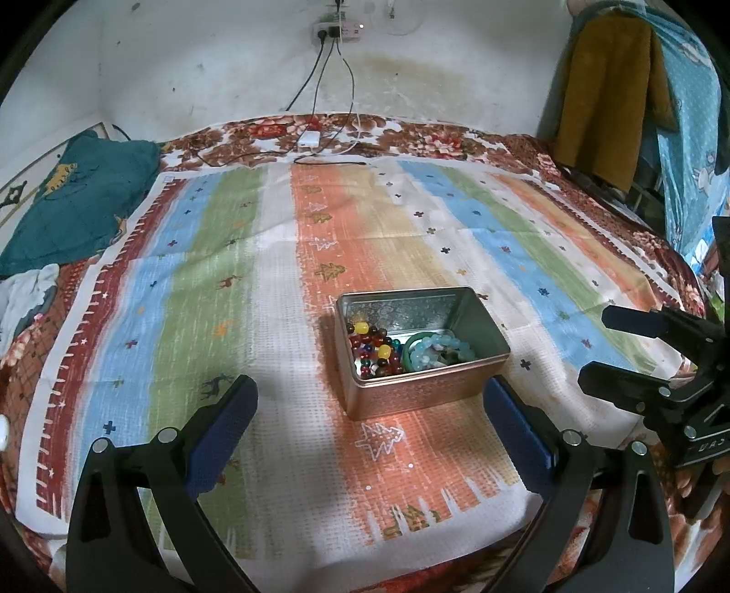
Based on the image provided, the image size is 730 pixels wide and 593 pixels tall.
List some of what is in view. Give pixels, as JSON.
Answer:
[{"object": "green bangle", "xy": [409, 353]}, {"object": "stained white wall", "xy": [228, 69]}]

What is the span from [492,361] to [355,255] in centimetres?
25.8

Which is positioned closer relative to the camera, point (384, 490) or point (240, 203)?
point (384, 490)

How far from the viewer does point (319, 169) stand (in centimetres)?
64.2

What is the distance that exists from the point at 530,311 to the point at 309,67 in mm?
1062

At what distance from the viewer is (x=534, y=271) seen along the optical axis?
43.8 centimetres

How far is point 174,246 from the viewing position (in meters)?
0.391

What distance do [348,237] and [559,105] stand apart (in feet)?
5.117

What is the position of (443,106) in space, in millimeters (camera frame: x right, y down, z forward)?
(318, -842, 972)

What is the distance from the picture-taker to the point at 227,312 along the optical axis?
0.301 metres

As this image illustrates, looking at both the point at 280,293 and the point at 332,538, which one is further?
the point at 280,293

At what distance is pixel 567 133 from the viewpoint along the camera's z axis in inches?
34.61

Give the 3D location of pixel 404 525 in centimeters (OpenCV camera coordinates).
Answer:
(2.5, 16.5, 15.7)

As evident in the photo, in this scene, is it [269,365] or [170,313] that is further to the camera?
[170,313]

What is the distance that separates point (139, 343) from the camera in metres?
0.248

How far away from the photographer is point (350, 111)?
923 mm

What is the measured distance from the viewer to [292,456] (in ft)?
0.640

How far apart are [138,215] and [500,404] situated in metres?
0.726
